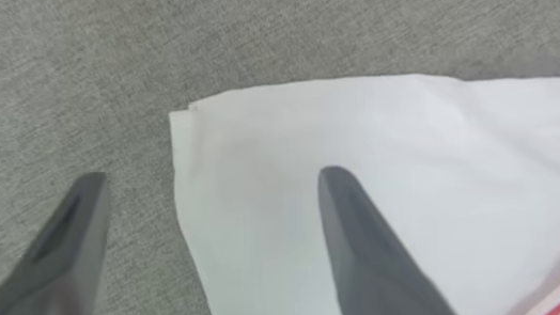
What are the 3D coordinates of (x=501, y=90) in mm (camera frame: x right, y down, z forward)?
(71, -22, 172)

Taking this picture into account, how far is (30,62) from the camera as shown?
162mm

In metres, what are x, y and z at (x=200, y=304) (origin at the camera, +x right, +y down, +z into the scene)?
(-0.025, 0.047, 0.167)

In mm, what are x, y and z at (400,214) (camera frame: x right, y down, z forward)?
(38, 18, 169)

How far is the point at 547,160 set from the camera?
0.172 m

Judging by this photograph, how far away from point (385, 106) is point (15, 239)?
125 millimetres

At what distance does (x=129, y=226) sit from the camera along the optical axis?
0.165 metres

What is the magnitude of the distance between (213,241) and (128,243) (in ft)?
0.089

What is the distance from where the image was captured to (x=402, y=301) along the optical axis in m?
0.078

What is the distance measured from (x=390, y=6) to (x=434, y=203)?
6.5cm

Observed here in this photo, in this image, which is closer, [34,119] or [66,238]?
[66,238]

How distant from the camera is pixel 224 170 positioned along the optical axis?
0.167 metres

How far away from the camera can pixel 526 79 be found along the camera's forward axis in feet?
0.574

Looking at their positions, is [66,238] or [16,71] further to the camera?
[16,71]

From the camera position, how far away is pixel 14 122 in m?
0.162

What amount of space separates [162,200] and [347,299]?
0.091 metres

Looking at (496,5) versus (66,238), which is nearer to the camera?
(66,238)

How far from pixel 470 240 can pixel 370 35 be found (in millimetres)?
73

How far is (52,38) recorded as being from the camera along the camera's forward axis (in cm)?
16.3

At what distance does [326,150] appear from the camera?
6.65 inches

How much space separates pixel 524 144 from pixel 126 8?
5.31 inches
